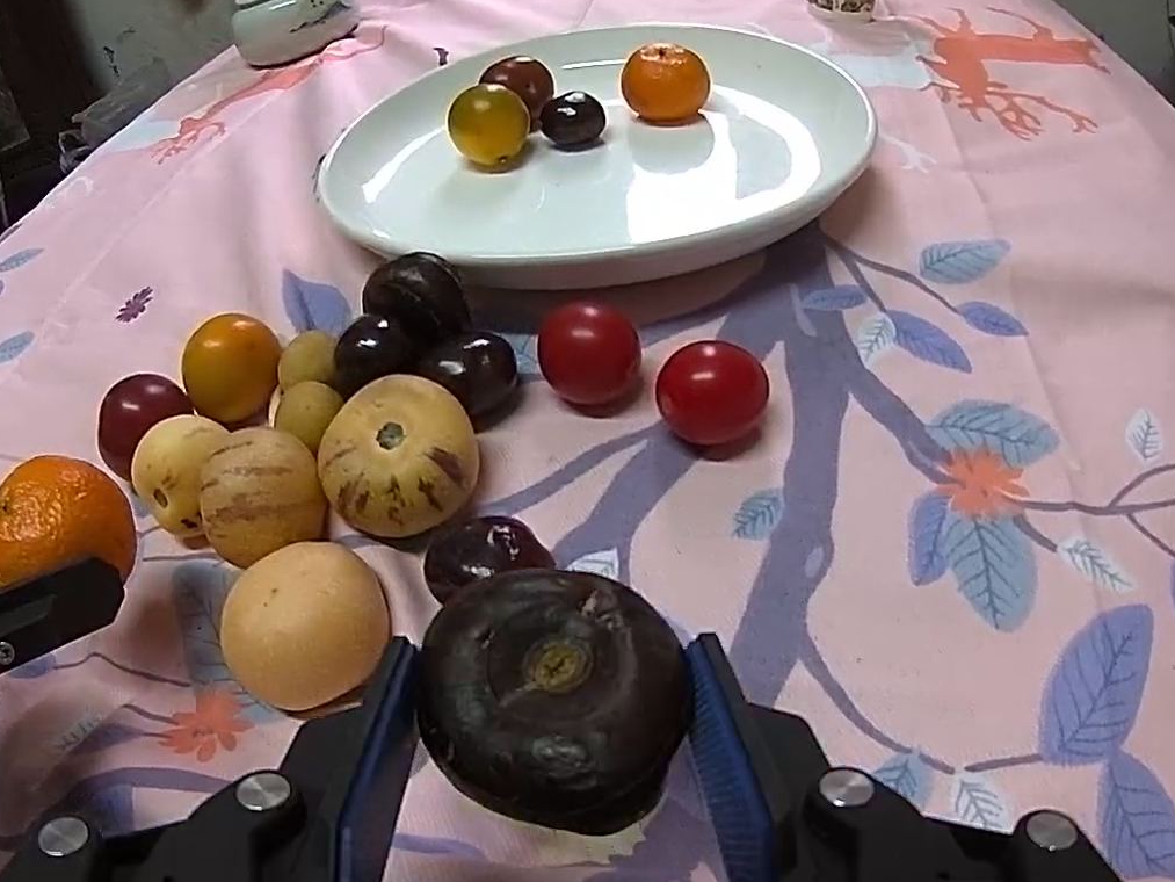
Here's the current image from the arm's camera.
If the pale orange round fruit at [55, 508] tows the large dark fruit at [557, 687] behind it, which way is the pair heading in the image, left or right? Left
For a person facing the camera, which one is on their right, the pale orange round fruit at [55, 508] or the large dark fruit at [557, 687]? The pale orange round fruit
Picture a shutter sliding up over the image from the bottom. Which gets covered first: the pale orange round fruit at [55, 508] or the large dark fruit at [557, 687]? The large dark fruit
